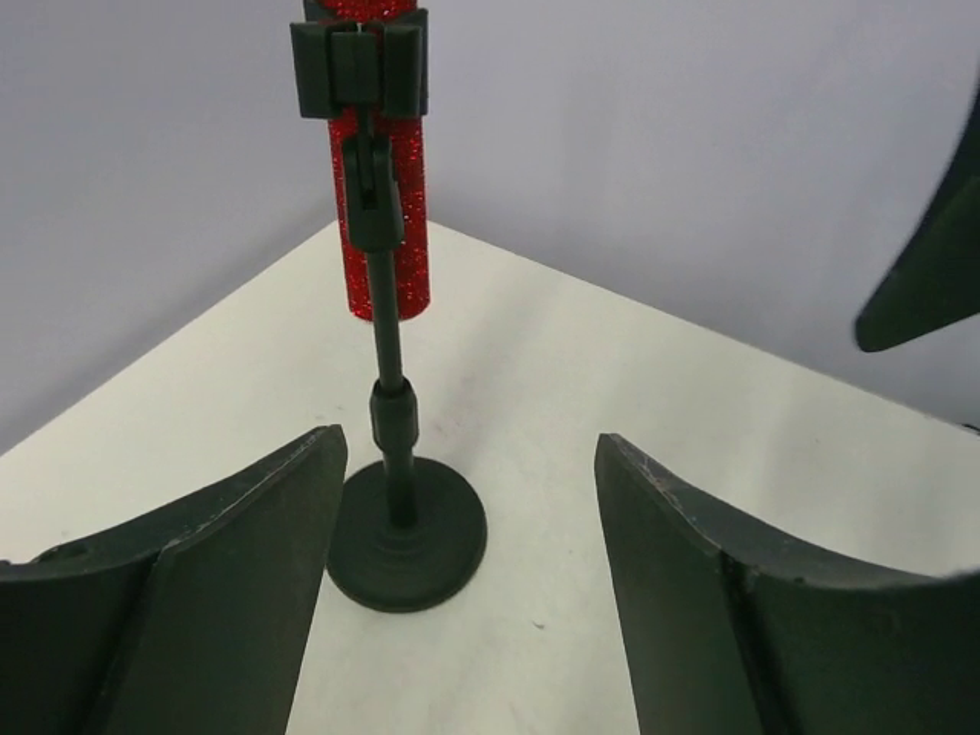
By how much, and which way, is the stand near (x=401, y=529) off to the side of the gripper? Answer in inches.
Left 2.0 in
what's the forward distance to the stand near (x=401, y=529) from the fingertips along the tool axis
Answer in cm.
8.6 cm
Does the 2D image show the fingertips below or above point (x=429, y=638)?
Above
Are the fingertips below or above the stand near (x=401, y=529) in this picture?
Above
